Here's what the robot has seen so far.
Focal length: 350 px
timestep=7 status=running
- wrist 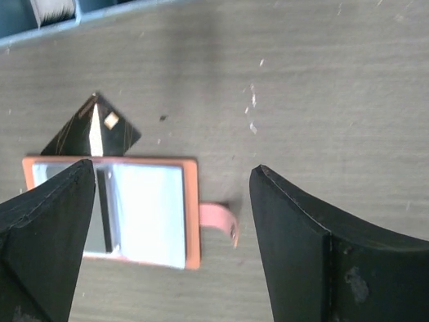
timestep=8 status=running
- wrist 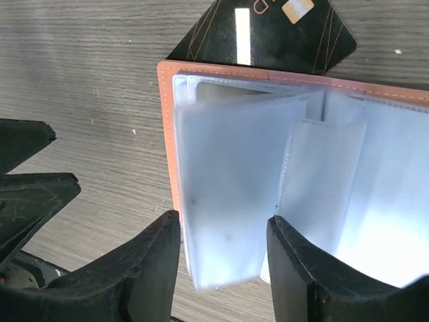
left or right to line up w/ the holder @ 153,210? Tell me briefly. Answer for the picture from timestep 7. Confirmed: left.
